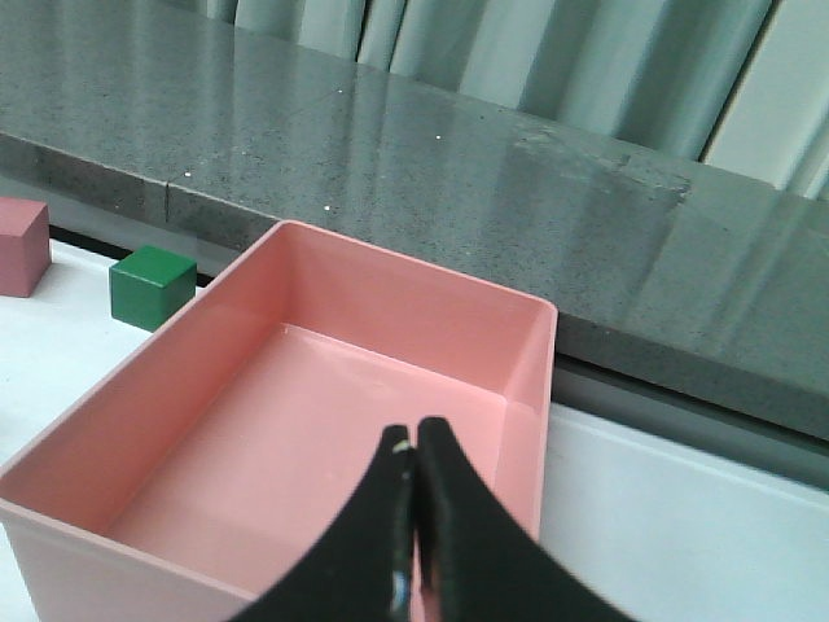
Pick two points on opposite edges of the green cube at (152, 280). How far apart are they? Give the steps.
True span ≈ 6.5 cm
Opposite edges: (138, 325), (162, 250)
Apparent span = √((162 − 138)² + (325 − 250)²) = 79 px
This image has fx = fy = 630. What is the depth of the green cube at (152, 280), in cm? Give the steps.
Depth = focal length × true span / apparent span = 630 × 6.5 / 79 = 51.8 cm
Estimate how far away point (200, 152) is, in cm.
62.0
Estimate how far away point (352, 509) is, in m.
0.084
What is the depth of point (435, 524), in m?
0.082
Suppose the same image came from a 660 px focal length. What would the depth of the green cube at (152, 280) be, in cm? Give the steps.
Depth = focal length × true span / apparent span = 660 × 6.5 / 79 = 54.3 cm
